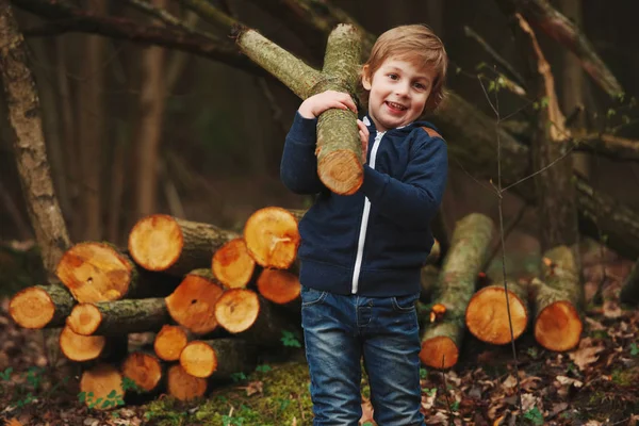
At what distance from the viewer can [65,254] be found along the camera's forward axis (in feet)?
14.0

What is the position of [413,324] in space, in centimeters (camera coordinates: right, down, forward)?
(39, 46, 292)

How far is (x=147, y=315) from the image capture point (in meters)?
4.20

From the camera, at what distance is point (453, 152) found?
555 cm

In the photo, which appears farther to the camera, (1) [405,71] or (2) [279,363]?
(2) [279,363]

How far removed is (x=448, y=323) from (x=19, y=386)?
2832 millimetres

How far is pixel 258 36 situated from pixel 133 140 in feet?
19.4

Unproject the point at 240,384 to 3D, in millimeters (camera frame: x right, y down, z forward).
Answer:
(-482, 1045, 4324)

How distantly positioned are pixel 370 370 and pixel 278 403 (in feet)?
4.30

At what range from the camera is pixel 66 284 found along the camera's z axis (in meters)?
4.27

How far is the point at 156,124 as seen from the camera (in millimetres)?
9062

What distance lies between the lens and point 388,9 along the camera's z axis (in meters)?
15.0

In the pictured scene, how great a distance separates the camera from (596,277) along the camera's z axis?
282 inches

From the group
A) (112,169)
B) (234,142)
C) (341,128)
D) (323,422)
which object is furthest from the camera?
(234,142)

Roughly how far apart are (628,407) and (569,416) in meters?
0.31

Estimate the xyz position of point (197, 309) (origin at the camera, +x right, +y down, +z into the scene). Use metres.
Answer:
(-0.73, 0.57, 4.24)

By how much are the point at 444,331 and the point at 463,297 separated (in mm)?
421

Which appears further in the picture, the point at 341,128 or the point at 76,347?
the point at 76,347

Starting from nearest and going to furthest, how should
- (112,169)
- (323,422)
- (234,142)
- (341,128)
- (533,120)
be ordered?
(341,128) → (323,422) → (533,120) → (112,169) → (234,142)

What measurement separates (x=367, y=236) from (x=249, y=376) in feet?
6.41

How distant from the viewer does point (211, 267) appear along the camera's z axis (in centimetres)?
432

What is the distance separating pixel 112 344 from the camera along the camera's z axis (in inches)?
171

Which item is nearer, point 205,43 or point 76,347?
point 76,347
